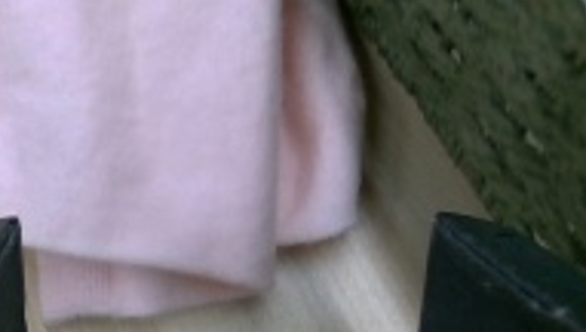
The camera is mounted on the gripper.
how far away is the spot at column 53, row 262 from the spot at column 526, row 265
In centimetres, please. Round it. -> 10 cm.
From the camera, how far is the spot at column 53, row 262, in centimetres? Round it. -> 15 cm.
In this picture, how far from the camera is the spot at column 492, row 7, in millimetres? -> 126 mm.
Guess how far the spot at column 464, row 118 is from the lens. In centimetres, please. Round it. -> 15 cm.
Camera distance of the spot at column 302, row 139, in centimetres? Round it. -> 16 cm.
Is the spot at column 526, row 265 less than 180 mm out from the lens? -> Yes.
